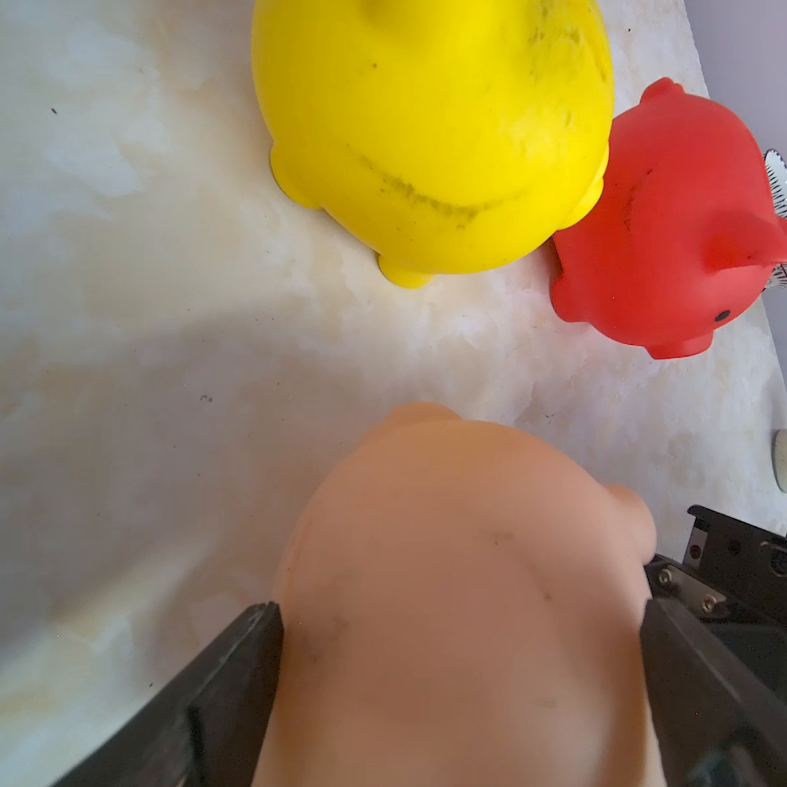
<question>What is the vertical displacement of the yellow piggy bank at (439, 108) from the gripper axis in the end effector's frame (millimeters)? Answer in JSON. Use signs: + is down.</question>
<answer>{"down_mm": -95}</answer>
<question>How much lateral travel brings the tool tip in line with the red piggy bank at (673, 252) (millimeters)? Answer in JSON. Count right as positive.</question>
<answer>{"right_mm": 98}</answer>
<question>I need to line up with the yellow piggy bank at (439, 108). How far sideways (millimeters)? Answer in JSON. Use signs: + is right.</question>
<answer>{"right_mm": -4}</answer>
